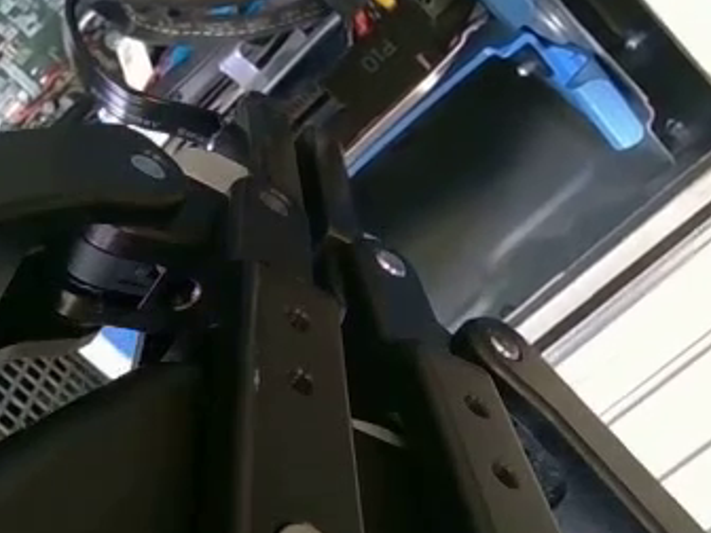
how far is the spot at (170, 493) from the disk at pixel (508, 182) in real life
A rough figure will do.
16 centimetres
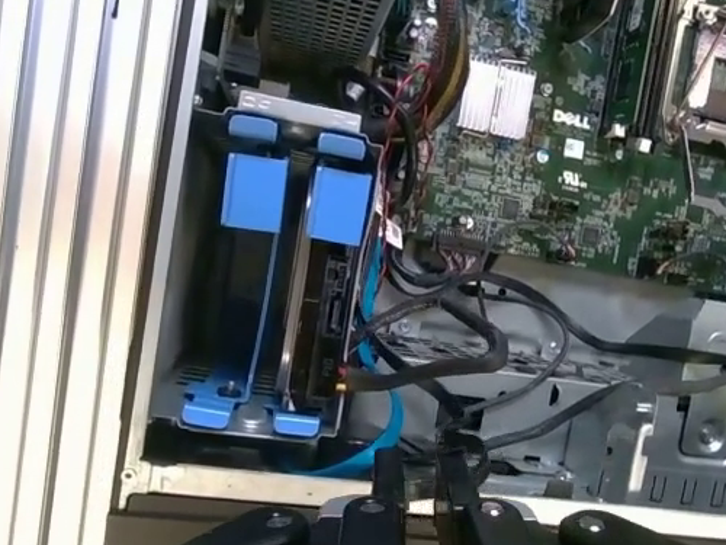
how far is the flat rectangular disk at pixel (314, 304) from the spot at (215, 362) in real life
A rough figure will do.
10 centimetres
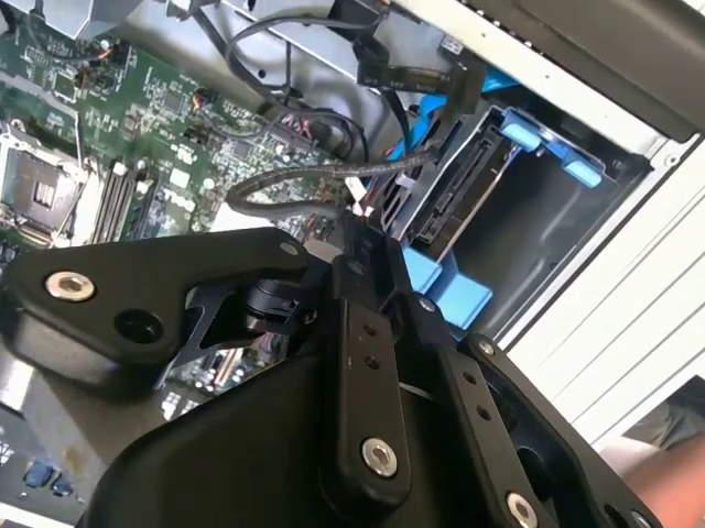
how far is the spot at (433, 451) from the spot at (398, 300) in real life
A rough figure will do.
5 centimetres
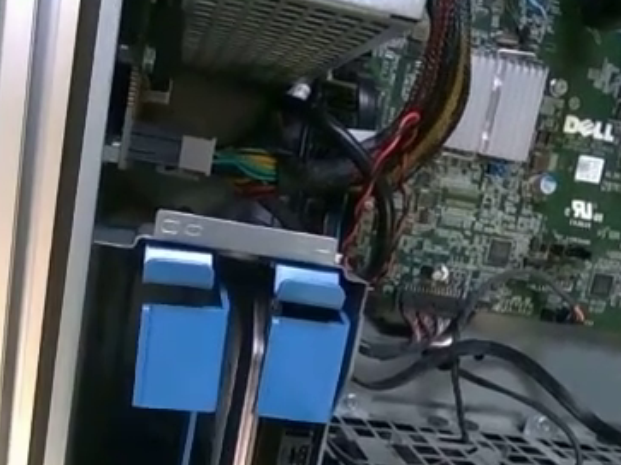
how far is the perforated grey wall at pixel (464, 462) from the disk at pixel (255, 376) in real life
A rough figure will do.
16 centimetres
